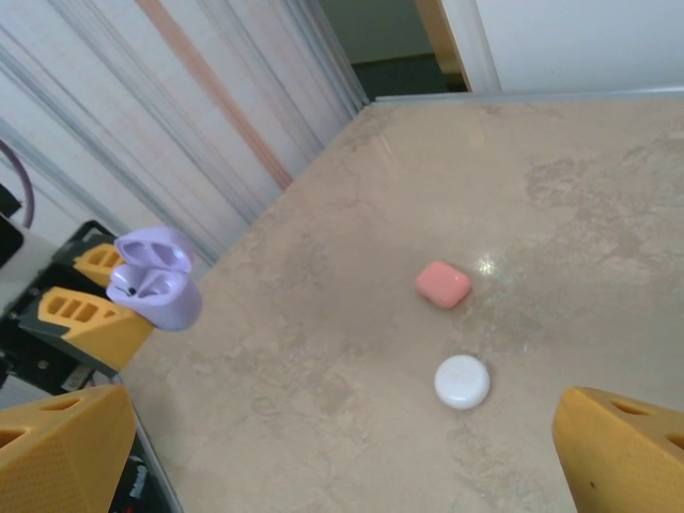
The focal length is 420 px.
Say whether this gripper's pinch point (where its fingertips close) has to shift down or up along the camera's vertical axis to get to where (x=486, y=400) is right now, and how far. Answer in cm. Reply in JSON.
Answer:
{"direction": "down", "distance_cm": 9.6}

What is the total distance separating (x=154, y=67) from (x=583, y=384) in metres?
0.758

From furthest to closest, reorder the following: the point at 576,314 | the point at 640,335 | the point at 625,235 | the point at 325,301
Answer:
the point at 325,301
the point at 625,235
the point at 576,314
the point at 640,335

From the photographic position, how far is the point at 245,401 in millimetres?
519

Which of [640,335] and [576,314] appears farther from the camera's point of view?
[576,314]

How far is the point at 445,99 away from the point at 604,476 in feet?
2.511

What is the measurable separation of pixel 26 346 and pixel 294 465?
285mm

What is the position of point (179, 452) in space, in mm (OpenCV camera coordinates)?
(-199, 247, 519)

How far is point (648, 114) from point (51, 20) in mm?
817

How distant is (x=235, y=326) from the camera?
0.629m

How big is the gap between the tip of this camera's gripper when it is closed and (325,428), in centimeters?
37.4

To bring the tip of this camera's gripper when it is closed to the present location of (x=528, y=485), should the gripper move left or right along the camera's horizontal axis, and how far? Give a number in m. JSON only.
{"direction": "right", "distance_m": 0.142}

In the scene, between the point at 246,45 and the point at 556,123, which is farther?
the point at 246,45

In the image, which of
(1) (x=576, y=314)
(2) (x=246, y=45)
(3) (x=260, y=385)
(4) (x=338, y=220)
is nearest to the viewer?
(1) (x=576, y=314)

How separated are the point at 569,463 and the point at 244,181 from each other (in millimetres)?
827

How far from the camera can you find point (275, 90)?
84.8 cm

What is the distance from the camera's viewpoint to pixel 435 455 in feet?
1.194

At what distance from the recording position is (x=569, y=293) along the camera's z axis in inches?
15.70

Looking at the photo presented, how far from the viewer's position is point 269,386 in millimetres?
516

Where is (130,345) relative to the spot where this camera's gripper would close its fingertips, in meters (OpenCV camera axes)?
(-0.108, 0.013, 0.122)

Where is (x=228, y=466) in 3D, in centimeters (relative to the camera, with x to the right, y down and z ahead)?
(-12.4, 23.8, 46.7)

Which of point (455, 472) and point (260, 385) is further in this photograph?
point (260, 385)

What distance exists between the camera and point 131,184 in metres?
0.730

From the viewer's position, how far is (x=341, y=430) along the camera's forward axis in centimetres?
42.6

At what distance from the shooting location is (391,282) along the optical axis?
0.526 meters

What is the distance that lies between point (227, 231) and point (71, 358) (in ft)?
2.028

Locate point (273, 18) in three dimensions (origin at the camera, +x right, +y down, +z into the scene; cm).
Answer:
(-12.8, -45.3, 80.6)
